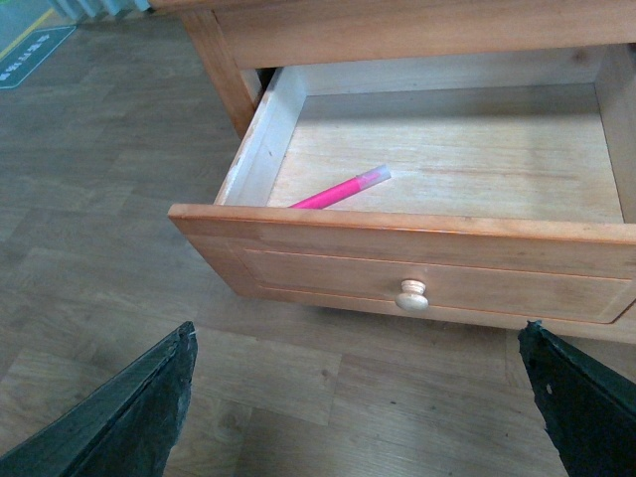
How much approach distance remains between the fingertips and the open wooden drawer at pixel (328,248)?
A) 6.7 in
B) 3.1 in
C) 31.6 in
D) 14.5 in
A

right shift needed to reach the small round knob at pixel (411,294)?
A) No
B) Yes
B

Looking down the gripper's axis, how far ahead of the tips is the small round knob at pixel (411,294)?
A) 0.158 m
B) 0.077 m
A

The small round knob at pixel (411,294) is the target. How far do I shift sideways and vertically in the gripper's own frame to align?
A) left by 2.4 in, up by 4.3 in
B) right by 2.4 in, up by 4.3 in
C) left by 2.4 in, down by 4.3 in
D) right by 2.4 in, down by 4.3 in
D

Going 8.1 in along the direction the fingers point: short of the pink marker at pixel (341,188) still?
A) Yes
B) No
A

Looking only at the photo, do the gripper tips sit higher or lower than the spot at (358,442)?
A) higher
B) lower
A

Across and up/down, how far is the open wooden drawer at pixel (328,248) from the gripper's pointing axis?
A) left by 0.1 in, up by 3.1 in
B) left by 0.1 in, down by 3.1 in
B

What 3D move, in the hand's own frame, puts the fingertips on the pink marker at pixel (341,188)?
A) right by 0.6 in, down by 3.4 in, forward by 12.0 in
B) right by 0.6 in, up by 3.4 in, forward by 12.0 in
A

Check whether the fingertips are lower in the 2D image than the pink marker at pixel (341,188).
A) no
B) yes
B

